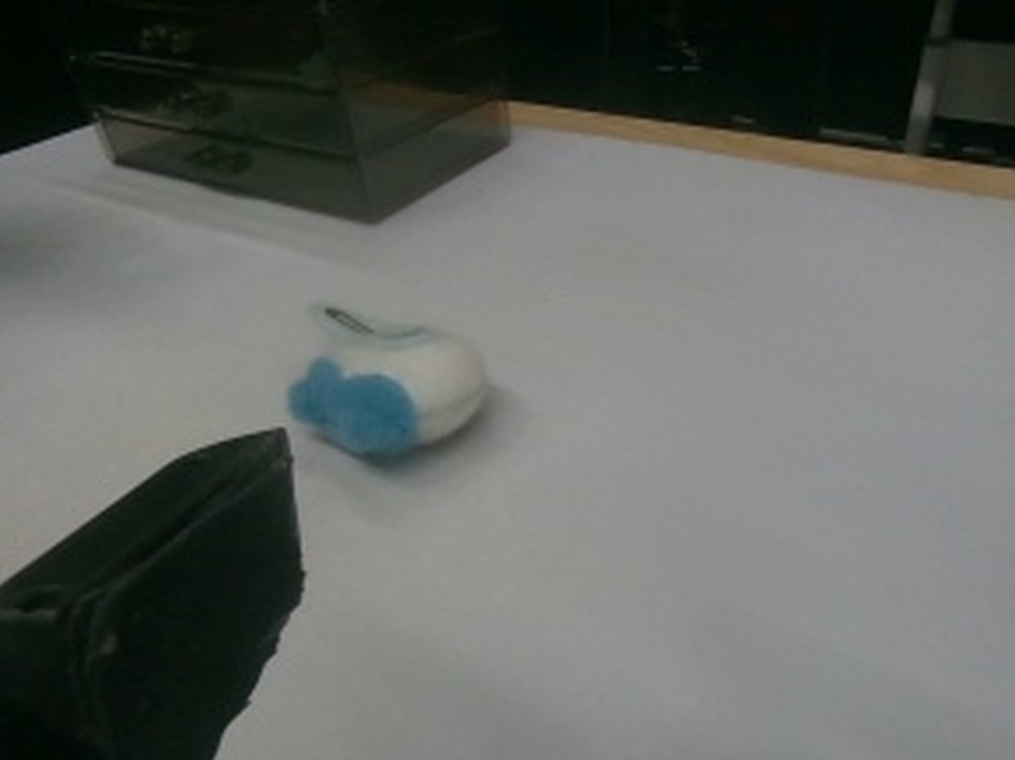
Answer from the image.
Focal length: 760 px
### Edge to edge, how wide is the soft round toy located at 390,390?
5.7 centimeters.

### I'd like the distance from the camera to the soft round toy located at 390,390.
23.8 centimeters.

